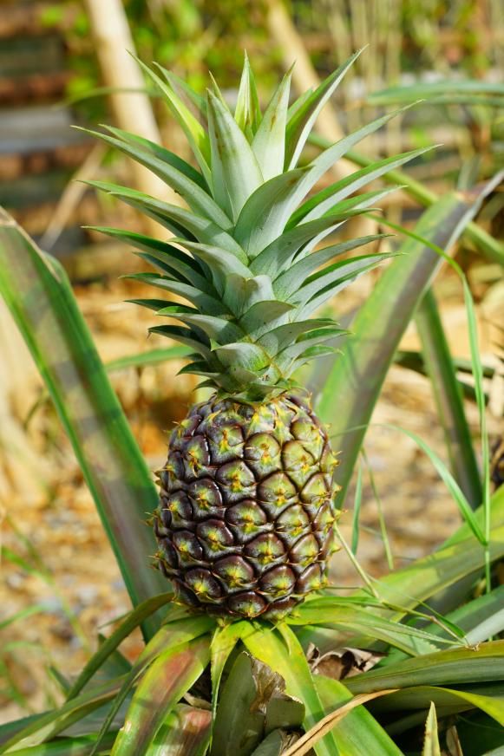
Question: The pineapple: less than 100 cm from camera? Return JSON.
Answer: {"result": true}

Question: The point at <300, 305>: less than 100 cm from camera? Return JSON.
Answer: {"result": true}

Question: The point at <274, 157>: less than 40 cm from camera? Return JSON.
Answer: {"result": false}

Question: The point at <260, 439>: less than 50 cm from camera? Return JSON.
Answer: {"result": false}

